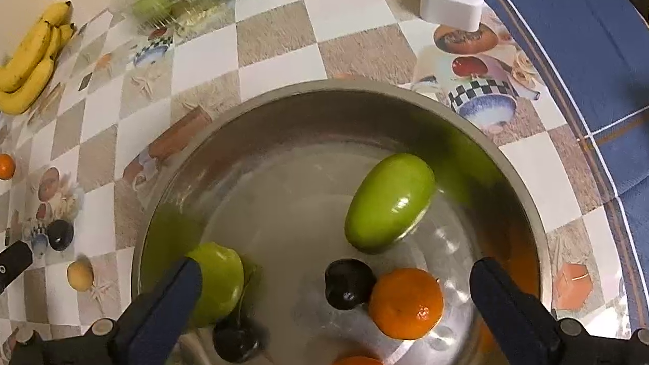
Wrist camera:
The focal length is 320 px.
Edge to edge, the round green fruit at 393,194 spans 35 mm.
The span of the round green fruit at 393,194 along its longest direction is 56 mm.
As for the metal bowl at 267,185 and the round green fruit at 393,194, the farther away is the metal bowl.
